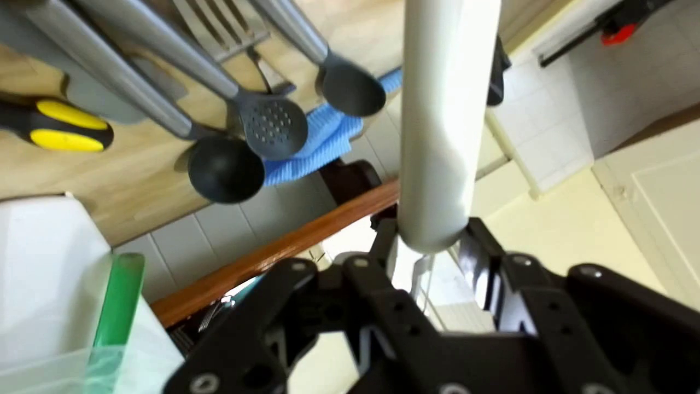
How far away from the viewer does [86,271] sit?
0.375m

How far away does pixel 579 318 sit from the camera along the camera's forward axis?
9.2 centimetres

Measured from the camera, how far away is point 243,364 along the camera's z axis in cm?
8.4

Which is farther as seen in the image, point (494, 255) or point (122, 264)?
point (122, 264)

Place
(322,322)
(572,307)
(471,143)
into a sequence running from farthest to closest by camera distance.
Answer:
(471,143), (322,322), (572,307)

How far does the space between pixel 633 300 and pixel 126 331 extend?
0.375m

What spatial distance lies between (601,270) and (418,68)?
0.082m

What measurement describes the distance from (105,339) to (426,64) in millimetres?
352

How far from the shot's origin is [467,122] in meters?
0.132

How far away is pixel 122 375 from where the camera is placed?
306 millimetres

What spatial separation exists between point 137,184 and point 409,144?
44.8 cm

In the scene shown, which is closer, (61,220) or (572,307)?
(572,307)

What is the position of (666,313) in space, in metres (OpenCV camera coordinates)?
(0.078, 0.029, 0.100)

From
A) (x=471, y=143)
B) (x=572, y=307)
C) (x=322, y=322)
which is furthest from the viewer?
(x=471, y=143)

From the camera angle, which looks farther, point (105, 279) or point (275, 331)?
point (105, 279)

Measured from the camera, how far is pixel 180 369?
0.083m

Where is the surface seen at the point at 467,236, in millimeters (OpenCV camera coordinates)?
(46, 15, 159)

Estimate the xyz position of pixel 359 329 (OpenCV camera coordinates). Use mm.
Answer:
(3, 39, 119)

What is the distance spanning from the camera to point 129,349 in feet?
1.078

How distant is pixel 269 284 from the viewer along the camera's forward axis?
112 mm

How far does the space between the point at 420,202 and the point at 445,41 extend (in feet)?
0.186

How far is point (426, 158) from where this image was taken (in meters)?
0.139

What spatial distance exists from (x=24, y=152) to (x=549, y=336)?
0.363 metres
